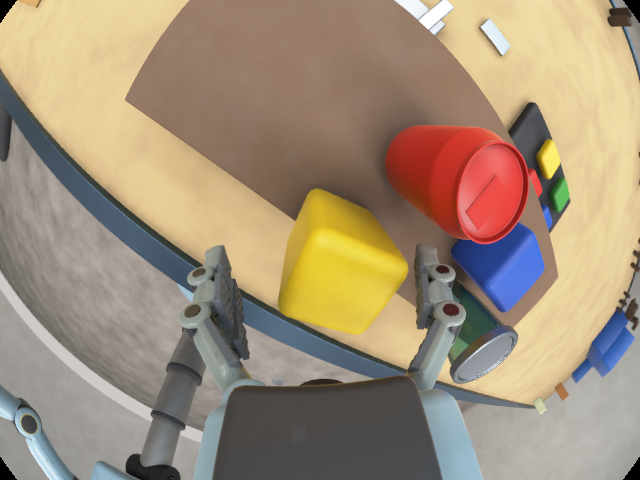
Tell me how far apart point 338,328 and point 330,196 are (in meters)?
0.088

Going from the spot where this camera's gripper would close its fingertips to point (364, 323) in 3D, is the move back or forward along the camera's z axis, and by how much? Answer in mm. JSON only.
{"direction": "back", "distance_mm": 24}

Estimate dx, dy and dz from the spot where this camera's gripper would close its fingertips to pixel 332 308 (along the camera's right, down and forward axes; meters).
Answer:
(0.004, 0.018, -0.031)

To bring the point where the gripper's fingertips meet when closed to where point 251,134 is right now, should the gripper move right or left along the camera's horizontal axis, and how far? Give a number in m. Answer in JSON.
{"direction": "left", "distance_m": 0.053}

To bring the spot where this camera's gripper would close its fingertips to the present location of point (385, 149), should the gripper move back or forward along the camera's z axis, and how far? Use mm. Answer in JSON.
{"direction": "forward", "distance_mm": 19}

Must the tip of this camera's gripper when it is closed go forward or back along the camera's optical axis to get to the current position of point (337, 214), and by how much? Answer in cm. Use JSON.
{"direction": "back", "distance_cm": 1.8}

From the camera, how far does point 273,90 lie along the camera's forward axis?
0.463 feet

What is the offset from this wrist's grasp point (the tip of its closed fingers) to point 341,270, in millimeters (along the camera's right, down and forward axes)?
(7, -2, -41)

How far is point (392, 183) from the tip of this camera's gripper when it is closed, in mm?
74

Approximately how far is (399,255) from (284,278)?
2.43 inches

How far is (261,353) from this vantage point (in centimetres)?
170.6

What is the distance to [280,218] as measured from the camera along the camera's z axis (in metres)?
0.286

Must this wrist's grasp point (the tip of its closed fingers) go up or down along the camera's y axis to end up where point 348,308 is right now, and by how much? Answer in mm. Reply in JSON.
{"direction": "down", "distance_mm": 19}

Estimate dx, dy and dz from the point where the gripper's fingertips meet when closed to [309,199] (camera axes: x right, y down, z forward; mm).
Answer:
(-9, -43, 7)

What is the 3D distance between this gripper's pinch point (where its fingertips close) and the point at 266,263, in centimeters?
18.6

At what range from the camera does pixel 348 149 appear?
0.164 metres

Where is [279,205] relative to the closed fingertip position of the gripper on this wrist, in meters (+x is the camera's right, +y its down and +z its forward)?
(-0.034, -0.043, 0.035)

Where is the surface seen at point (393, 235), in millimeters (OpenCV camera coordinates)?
(64, -4, 197)

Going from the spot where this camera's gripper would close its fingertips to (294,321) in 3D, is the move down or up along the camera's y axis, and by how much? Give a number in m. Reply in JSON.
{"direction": "down", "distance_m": 0.115}

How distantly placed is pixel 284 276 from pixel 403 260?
6.4 cm
